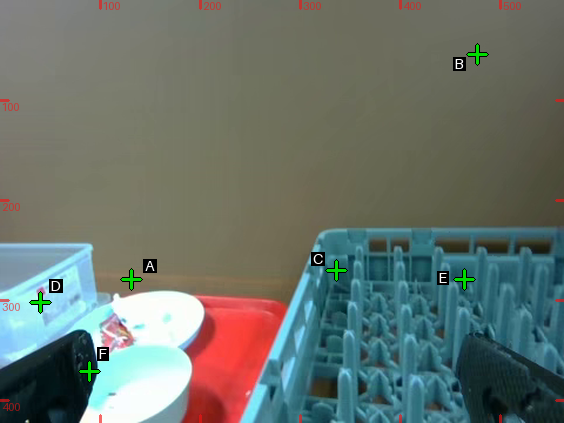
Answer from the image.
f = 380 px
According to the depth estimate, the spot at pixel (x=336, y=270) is 23.8in from the camera.
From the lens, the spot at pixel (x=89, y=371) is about 3.6in away.
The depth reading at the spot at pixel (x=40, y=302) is 19.9in.
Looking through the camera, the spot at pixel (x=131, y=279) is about 28.4in away.
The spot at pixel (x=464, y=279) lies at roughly 21.7in from the camera.
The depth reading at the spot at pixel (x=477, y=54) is 20.1in.
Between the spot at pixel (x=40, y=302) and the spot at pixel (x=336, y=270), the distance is 16.7in.
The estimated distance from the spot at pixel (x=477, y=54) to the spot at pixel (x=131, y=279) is 26.8in.
